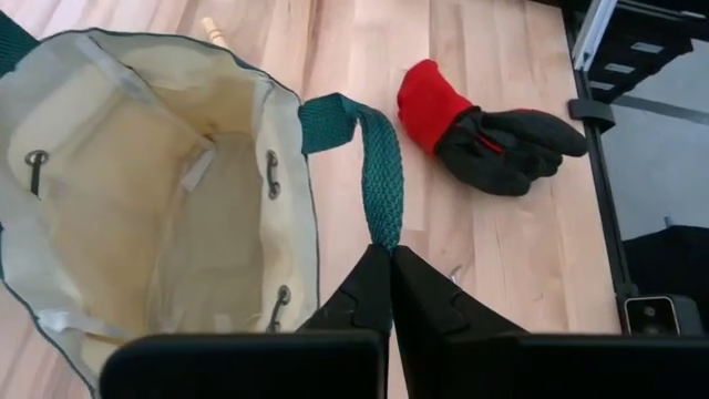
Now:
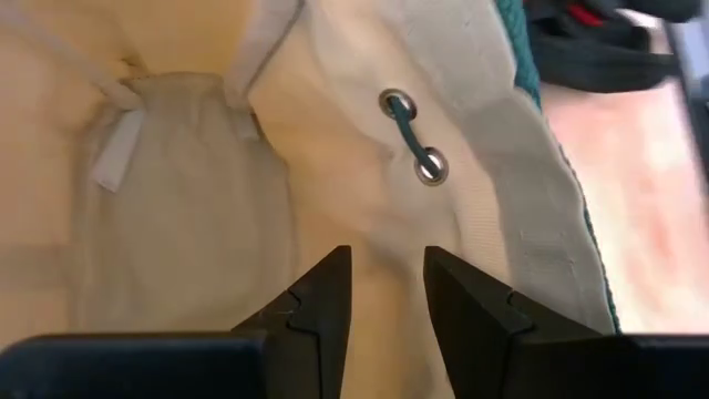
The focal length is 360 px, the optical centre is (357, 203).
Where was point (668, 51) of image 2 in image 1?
[592, 175]
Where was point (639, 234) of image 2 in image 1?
[540, 305]
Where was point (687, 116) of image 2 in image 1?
[602, 225]
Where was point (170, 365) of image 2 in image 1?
on the gripper
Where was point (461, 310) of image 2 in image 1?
on the gripper
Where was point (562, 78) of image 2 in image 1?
[474, 181]
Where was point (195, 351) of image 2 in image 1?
on the gripper
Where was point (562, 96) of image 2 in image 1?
[489, 195]
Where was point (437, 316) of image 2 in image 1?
on the gripper
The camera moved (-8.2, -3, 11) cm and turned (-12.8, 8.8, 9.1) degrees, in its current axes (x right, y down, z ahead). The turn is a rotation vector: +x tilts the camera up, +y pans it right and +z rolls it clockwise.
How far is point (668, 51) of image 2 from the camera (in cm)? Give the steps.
Same point in image 1: (592, 175)
Lens distortion: small
With the camera's turn undone = (592, 175) rotated by (12.8, -8.8, -9.1) degrees = (516, 65)
Parallax in x = 516 - 668 = -152 px
Pixels from centre = 516 - 357 = 159 px
Depth = (focal length * move right - pixels from centre * move ahead) / parallax = (360 * (-8.2) - 159 * 11) / (-152) = (-2952 - 1749) / (-152) = -4701 / (-152) = 30.9 cm
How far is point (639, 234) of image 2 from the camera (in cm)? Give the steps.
Same point in image 1: (540, 305)
Lens distortion: small
With the camera's turn undone = (540, 305) rotated by (12.8, -8.8, -9.1) degrees = (477, 195)
Parallax in x = 477 - 639 = -162 px
Pixels from centre = 477 - 357 = 120 px
Depth = (focal length * move right - pixels from centre * move ahead) / parallax = (360 * (-8.2) - 120 * 11) / (-162) = (-2952 - 1320) / (-162) = -4272 / (-162) = 26.4 cm
